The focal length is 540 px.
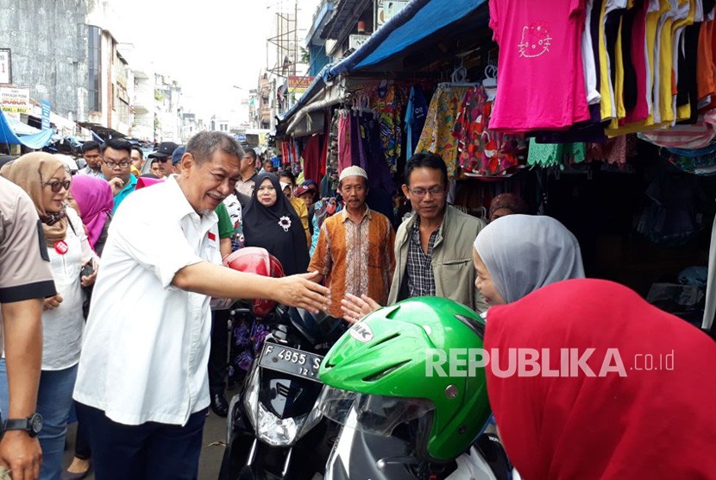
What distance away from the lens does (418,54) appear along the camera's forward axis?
4777mm

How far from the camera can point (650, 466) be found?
3.43 feet

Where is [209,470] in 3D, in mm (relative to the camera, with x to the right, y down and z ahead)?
(-1109, 1713, 4000)

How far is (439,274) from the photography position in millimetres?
3209

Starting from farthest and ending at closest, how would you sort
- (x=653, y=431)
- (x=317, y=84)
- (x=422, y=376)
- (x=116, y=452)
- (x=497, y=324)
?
(x=317, y=84) > (x=116, y=452) > (x=422, y=376) > (x=497, y=324) > (x=653, y=431)

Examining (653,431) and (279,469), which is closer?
(653,431)

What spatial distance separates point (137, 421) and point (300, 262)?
329 cm

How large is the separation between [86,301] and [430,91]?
3.57m

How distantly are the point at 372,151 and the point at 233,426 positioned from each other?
3304mm

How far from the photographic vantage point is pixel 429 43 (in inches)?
171

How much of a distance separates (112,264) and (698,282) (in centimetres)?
401

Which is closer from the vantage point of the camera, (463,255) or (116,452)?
(116,452)

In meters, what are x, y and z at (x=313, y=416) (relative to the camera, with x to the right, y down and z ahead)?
(-0.22, 0.88, 2.67)

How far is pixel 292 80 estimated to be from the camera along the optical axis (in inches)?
734

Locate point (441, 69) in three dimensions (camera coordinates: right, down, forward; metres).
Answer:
(0.78, -1.59, 5.02)

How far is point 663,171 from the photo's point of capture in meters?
3.96

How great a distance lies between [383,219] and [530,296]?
3.38 meters

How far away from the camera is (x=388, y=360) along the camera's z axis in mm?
1583

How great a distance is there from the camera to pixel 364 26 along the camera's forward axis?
59.6 feet

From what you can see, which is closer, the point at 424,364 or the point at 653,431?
the point at 653,431

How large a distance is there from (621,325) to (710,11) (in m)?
1.96

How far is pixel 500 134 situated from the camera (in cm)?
386

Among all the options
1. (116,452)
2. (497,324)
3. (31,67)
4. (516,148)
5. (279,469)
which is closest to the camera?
(497,324)
